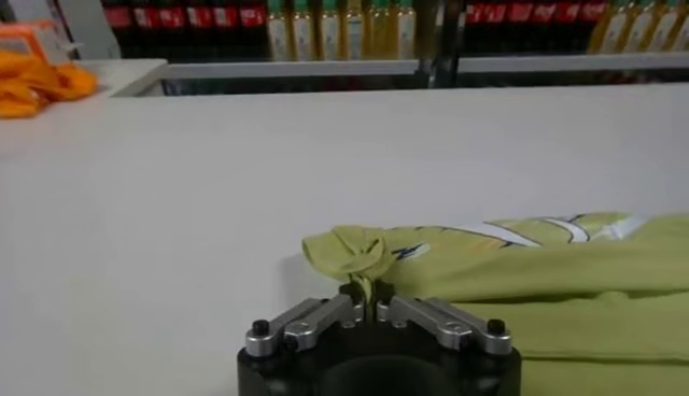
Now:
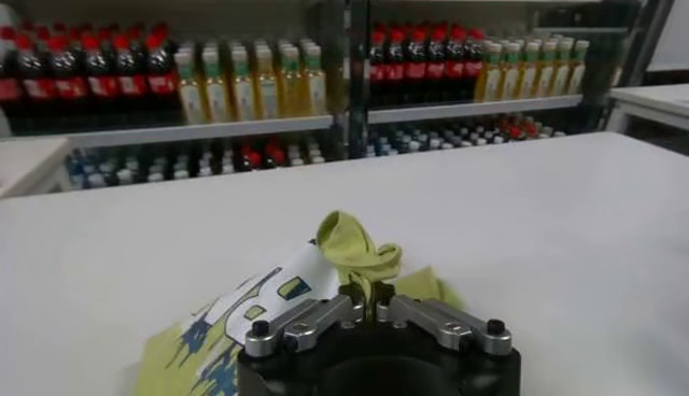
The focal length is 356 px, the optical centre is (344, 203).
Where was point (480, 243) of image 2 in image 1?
[590, 174]
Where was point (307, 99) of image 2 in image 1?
[394, 40]
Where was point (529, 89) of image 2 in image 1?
[662, 41]
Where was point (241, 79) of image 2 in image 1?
[328, 14]
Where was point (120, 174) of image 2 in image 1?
hidden
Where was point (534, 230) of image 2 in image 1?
[664, 169]
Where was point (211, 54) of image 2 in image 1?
out of view
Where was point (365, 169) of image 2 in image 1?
[454, 98]
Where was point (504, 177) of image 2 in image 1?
[625, 116]
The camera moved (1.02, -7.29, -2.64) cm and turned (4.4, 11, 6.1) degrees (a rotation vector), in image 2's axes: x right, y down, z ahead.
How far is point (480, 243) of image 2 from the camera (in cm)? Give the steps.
In image 1: (590, 174)
Lens distortion: small
Without the rotation = (590, 174) rotated by (-4.4, -11, -6.1) degrees = (496, 183)
Parallax in y = 183 - 243 = -60 px
Pixels from centre = 183 - 203 = -20 px
Depth = (focal length * move down - pixels from centre * move ahead) / parallax = (356 * (-7.29) - (-20) * (-2.64)) / (-60) = (-2595.24 - 52.8) / (-60) = -2648.04 / (-60) = 44.1 cm
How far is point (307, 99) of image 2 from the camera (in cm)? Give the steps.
In image 1: (394, 40)
Lens distortion: small
Without the rotation = (394, 40) rotated by (-4.4, -11, -6.1) degrees = (309, 72)
Parallax in y = 72 - 99 = -27 px
Pixels from centre = 72 - 203 = -131 px
Depth = (focal length * move down - pixels from centre * move ahead) / parallax = (356 * (-7.29) - (-131) * (-2.64)) / (-27) = (-2595.24 - 345.84) / (-27) = -2941.08 / (-27) = 108.9 cm
